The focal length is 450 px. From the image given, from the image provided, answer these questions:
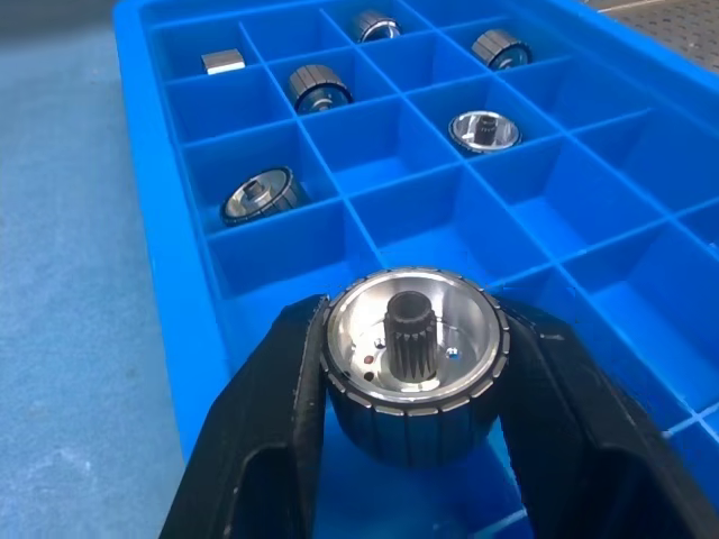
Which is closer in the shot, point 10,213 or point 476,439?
point 476,439

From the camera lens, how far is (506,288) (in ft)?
0.462

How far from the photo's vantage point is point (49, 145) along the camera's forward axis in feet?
0.783

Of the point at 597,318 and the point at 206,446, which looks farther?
the point at 597,318

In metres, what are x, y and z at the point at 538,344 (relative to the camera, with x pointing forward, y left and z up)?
(0.076, -0.031, -0.013)

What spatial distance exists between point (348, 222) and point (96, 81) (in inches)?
9.26

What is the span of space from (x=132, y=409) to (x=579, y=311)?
0.149 metres

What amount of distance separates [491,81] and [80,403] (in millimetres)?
225

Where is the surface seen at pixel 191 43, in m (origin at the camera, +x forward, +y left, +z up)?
(0.248, 0.097, 0.129)

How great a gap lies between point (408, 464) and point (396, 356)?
22mm

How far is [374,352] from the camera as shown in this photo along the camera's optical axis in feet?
0.295

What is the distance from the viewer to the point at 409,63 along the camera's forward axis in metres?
0.255

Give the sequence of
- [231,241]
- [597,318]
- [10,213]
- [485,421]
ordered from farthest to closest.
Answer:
[10,213]
[231,241]
[597,318]
[485,421]

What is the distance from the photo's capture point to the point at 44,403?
14.3 centimetres

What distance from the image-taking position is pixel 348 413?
0.272 feet

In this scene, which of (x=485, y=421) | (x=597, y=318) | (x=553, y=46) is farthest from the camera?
(x=553, y=46)

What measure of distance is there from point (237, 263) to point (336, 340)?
8.5 cm

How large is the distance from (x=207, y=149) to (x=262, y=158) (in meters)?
0.024

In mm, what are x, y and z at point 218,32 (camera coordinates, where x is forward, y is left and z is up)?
(250, 82, 137)

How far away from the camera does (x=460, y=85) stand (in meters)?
0.216

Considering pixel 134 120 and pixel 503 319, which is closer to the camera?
pixel 503 319

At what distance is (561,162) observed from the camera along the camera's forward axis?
19.4cm

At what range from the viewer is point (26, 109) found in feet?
0.863
